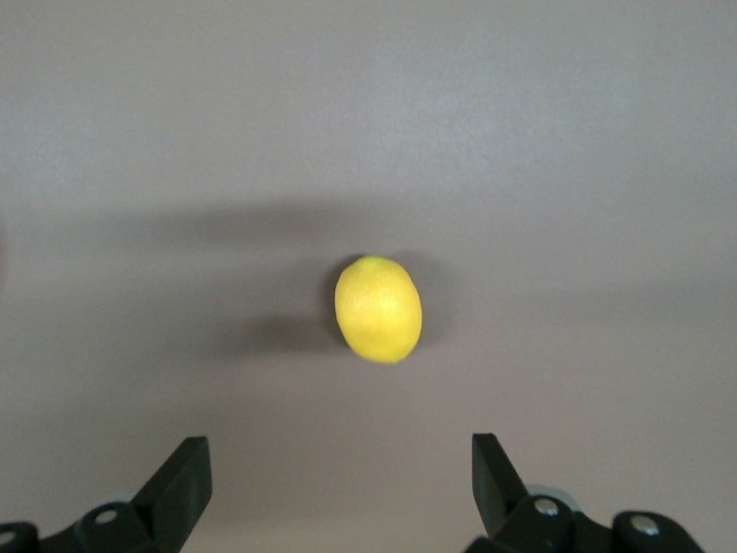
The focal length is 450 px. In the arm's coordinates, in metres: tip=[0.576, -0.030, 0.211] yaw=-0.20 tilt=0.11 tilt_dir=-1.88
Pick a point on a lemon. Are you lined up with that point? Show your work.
Lemon: pixel (377, 298)
Spot straight below the gripper: (355, 317)
Error right in the image ≈ 0.015 m
Error up in the image ≈ 0.013 m
Image right, in the arm's axes = (cos(yaw), sin(yaw)) = (cos(-0.20), sin(-0.20)) = (0.980, -0.199)
Image up, in the arm's axes = (-sin(yaw), cos(yaw)) = (0.199, 0.980)
Move = error right × image right + error up × image up = 0.015 × (0.980, -0.199) + 0.013 × (0.199, 0.980) = (0.017, 0.010) m
Goal = tip + move = (0.576, -0.030) + (0.017, 0.010) = (0.593, -0.020) m
Distance to move = √(0.017² + 0.010²) = 0.01972 m
Lined up (within 0.02 m)? 0.01972 < 0.02, so yes
